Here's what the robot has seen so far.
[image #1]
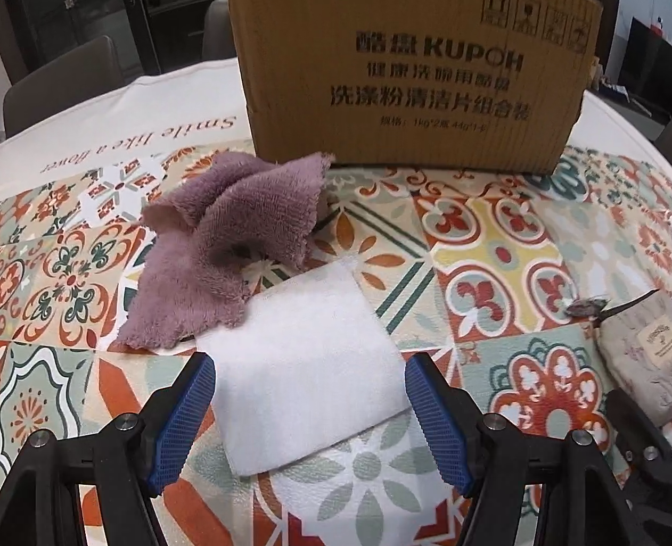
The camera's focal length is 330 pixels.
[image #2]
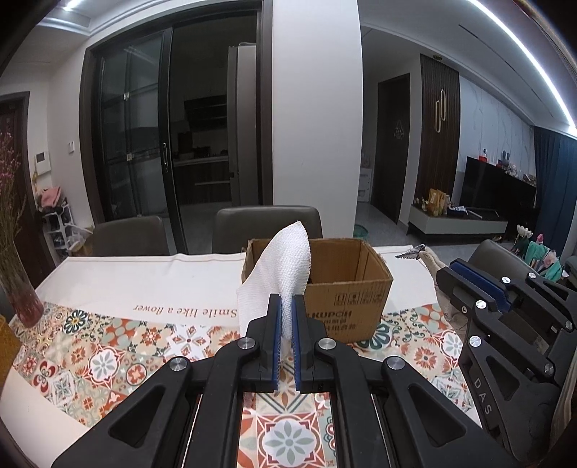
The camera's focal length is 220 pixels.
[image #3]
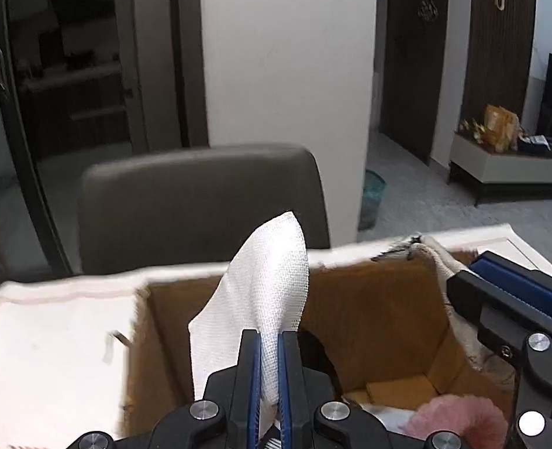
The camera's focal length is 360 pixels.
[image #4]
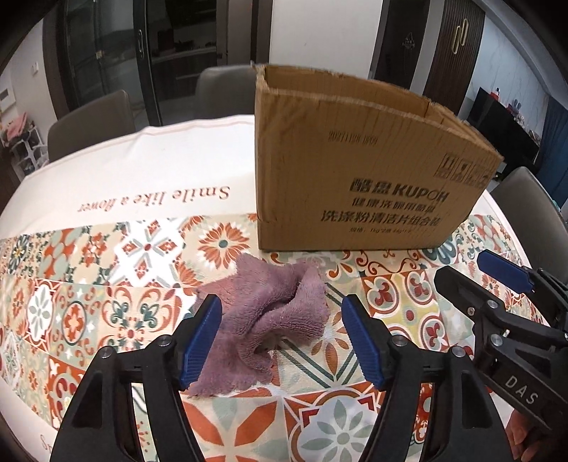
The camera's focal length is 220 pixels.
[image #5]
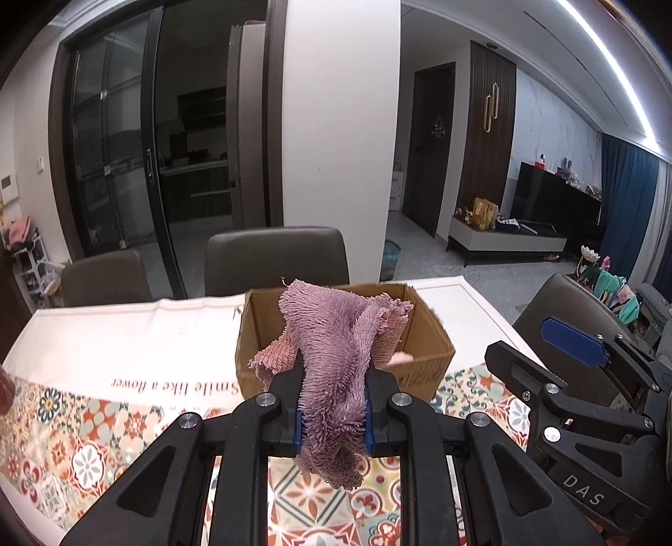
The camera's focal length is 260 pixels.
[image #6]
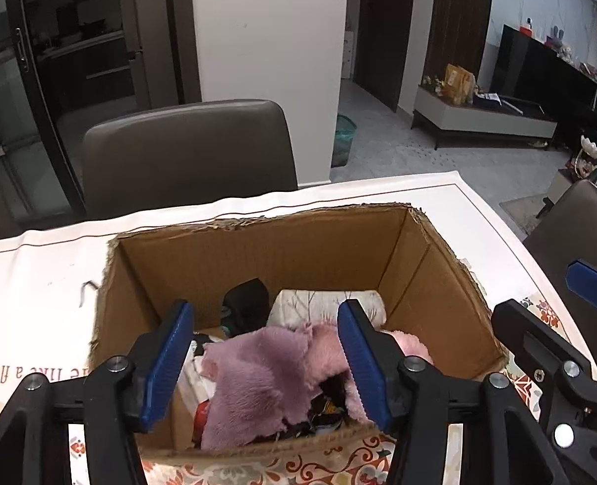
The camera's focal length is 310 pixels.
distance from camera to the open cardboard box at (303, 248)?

Roughly 9.3 inches.

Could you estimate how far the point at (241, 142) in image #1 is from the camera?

It's roughly 9.9 inches from the lens.

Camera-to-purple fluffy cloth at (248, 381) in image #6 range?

6.3 inches from the camera.

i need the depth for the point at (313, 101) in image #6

Roughly 48.1 inches.

